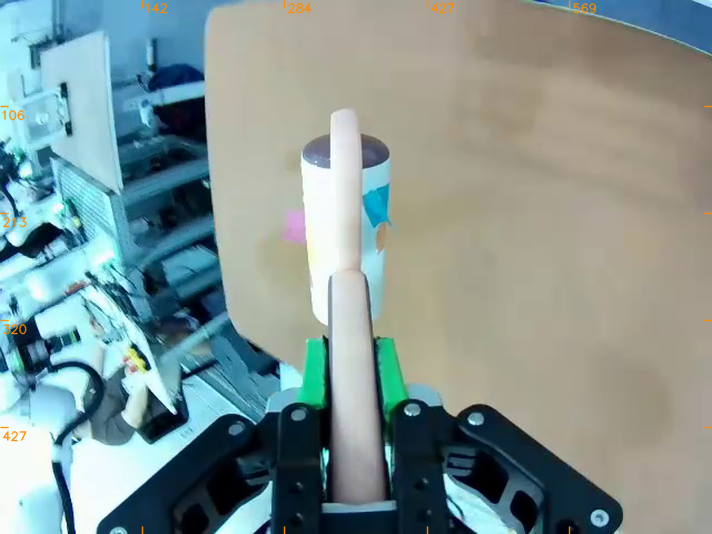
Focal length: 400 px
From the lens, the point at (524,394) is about 42.7 cm away.
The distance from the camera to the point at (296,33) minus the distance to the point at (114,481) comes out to -203.4 cm.
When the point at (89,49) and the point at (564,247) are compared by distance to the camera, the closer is the point at (564,247).
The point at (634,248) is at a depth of 29.0 cm.
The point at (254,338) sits 73.8 cm from the camera.
